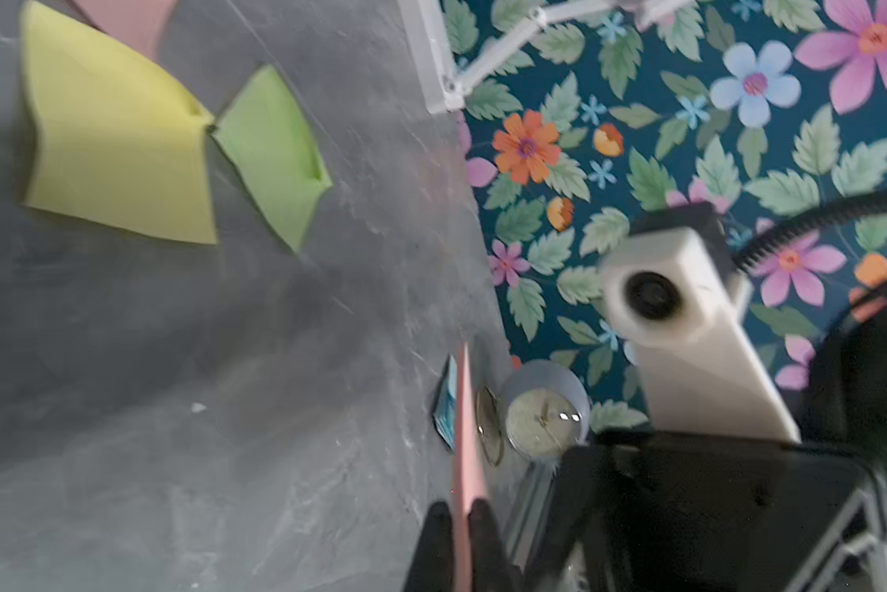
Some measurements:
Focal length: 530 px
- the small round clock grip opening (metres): 0.08
